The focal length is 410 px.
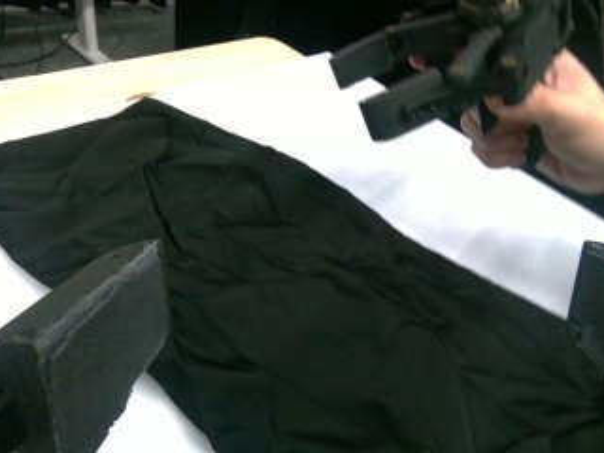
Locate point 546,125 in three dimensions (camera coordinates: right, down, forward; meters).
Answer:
(0.139, -0.057, 0.222)

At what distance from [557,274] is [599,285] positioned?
0.299 metres

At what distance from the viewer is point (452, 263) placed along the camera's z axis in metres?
0.304

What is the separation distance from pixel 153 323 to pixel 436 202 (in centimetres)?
31.5

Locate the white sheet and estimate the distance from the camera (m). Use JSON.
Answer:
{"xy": [461, 189], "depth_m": 0.381}

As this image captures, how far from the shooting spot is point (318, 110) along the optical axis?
42.3 cm

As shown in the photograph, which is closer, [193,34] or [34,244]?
[34,244]

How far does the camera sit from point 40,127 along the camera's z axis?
1.127ft

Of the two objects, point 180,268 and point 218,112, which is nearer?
point 180,268

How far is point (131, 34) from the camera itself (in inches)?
67.07

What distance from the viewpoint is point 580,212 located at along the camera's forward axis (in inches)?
15.99

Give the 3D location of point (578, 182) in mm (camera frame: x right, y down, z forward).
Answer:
(182, -29, 256)

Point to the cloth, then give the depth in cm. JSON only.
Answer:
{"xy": [310, 312], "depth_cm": 24.6}

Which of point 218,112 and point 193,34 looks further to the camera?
point 193,34

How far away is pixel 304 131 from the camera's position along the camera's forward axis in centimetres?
38.8

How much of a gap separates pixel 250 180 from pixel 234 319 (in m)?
0.104

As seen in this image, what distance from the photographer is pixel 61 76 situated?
0.398m

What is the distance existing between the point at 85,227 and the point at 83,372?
21.0 centimetres

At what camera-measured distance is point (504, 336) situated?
0.266 m
